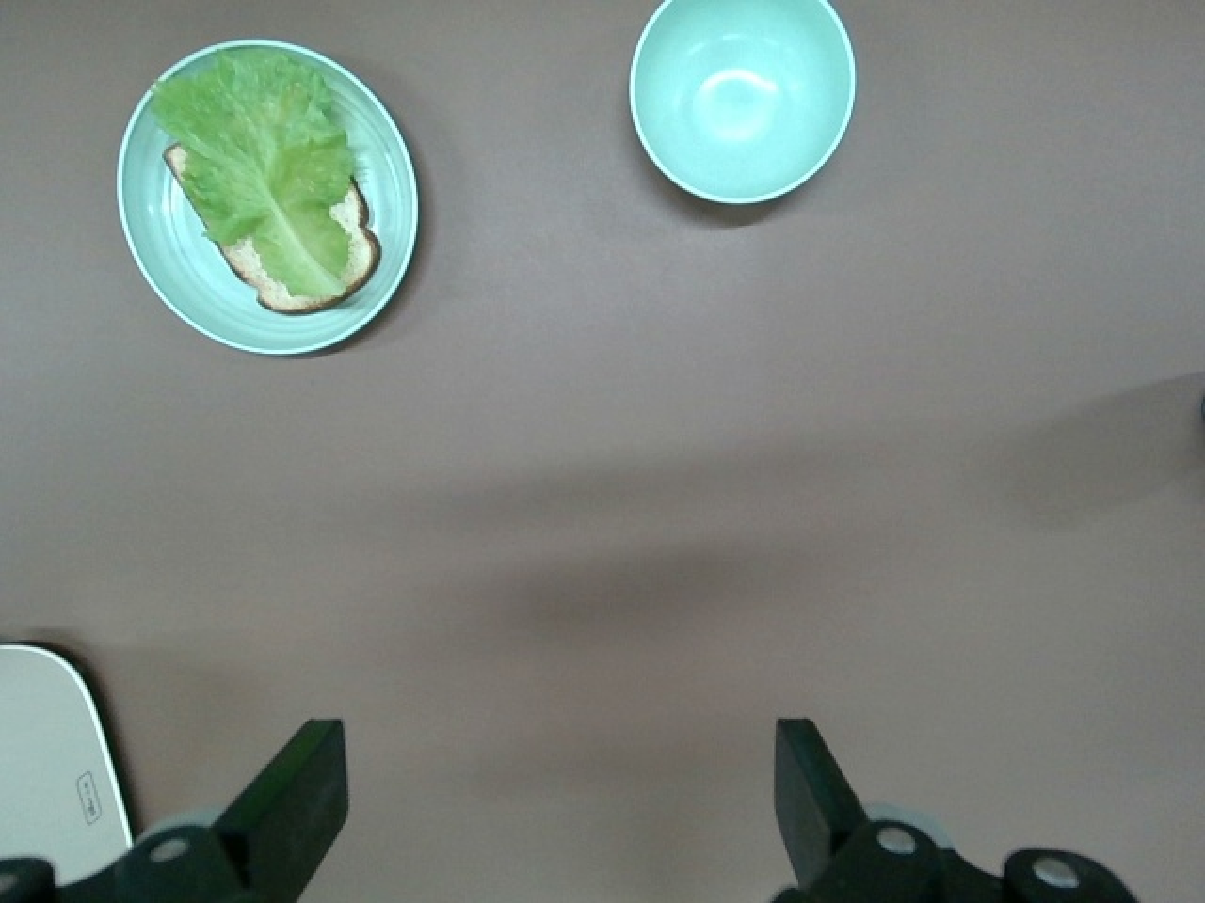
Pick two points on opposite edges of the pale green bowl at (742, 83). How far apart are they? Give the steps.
Real size ≈ 13.5 cm
Opposite edges: (631, 101), (853, 101)
Apparent size = 853 - 631 = 222 px
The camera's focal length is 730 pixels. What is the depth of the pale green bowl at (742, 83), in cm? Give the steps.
Distance = focal length * real size / apparent size = 730 * 13.5 / 222 = 44.4 cm
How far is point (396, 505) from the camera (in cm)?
53.8
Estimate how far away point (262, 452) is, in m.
0.53
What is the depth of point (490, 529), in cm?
54.0
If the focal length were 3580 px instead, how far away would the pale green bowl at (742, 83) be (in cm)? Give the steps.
Distance = focal length * real size / apparent size = 3580 * 13.5 / 222 = 217.7 cm
